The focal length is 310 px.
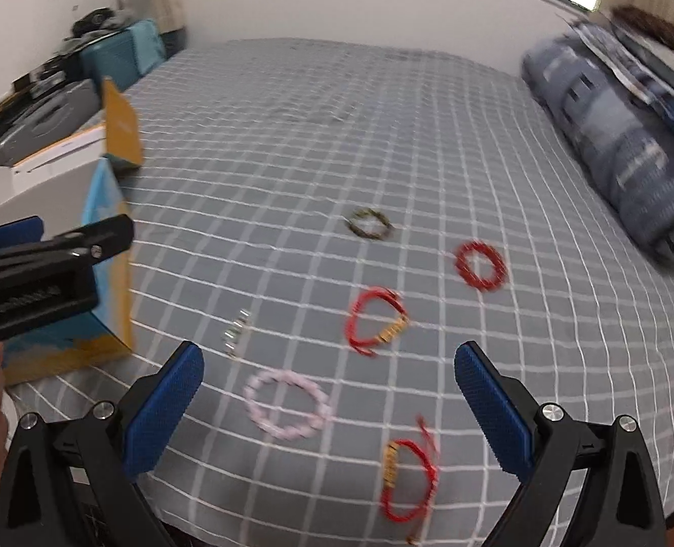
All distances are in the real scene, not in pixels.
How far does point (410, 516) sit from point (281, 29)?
1398 millimetres

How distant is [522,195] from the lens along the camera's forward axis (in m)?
0.489

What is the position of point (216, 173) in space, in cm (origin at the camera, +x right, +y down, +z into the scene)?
(-20.3, -16.7, 47.7)

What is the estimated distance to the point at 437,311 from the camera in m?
0.328

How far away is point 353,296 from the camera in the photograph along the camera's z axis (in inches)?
13.16

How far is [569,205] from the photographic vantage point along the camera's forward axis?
485 millimetres

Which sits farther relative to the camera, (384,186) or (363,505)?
(384,186)

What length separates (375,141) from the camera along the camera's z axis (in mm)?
573

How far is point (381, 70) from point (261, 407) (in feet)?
3.199

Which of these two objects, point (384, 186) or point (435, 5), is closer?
point (384, 186)

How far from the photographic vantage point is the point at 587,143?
21.21 inches

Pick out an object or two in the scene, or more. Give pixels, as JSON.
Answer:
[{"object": "pale pink bead bracelet", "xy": [286, 403]}, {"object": "dark olive bracelet", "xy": [369, 223]}, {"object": "red bead bracelet", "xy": [481, 265]}]

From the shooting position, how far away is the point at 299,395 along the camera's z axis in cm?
26.8

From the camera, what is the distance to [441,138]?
23.97 inches

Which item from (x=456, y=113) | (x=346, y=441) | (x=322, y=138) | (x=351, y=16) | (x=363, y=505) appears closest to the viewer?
(x=363, y=505)

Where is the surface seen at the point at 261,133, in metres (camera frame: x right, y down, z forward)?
(-0.156, -0.286, 0.581)

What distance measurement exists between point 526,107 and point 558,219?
0.561 m

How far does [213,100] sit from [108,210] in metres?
0.570
